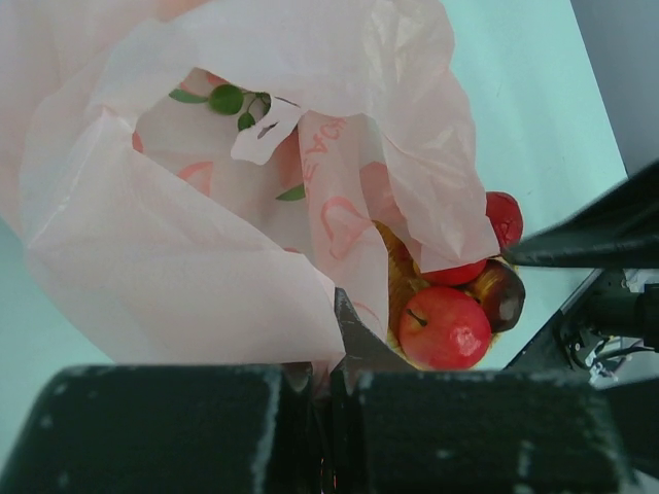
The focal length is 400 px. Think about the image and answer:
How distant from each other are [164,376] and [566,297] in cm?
63.2

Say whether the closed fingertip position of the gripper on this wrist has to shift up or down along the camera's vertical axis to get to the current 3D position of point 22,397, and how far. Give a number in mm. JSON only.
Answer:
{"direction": "down", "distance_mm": 78}

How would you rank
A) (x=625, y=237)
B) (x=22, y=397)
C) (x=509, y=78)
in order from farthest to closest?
(x=509, y=78) > (x=22, y=397) > (x=625, y=237)

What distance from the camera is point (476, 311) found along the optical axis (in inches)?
13.75

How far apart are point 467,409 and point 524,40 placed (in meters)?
0.646

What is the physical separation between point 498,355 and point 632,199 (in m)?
0.367

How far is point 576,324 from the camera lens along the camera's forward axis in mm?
541

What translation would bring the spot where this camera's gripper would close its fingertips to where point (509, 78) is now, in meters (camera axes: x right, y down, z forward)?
(0.239, -0.234, 0.371)

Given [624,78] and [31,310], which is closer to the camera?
[31,310]

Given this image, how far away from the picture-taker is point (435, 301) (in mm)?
352

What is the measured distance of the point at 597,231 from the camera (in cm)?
14.9

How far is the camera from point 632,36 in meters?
0.636

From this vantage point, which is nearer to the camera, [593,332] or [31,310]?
[31,310]

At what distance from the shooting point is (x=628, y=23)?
633 millimetres

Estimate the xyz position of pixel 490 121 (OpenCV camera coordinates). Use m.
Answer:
(0.201, -0.151, 0.492)

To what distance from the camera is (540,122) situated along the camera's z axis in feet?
1.802

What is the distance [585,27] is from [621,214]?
71.4 cm

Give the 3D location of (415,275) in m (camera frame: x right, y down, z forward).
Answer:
(0.082, 0.029, 0.375)

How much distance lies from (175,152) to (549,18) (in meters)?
0.588

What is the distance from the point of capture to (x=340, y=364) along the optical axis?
0.265 ft

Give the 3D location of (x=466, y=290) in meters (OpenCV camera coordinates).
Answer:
(0.133, 0.045, 0.381)

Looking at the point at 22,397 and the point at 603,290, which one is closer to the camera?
the point at 22,397

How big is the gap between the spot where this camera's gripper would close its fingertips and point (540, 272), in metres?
0.474

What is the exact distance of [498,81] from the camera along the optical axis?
508 millimetres

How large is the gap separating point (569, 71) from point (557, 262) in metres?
0.593

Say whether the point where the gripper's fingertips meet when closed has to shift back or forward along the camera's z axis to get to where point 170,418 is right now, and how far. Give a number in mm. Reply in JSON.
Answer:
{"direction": "back", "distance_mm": 118}

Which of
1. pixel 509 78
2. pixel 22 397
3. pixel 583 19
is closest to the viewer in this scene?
pixel 22 397
